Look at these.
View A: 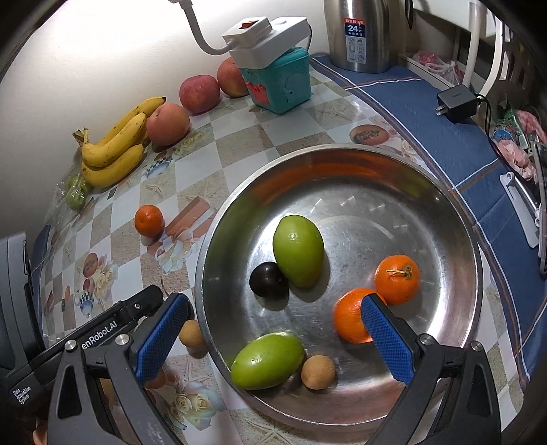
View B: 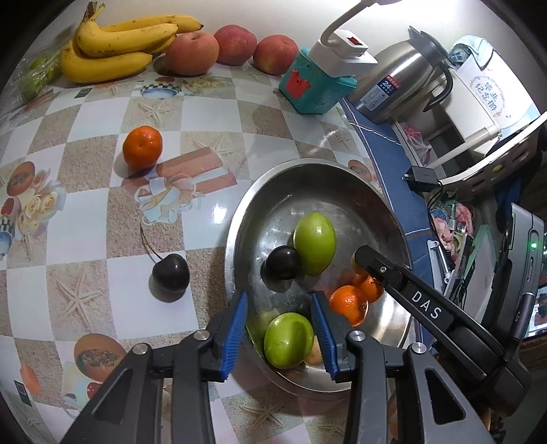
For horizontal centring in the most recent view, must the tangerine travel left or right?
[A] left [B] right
[B]
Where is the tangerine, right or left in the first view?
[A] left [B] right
[B]
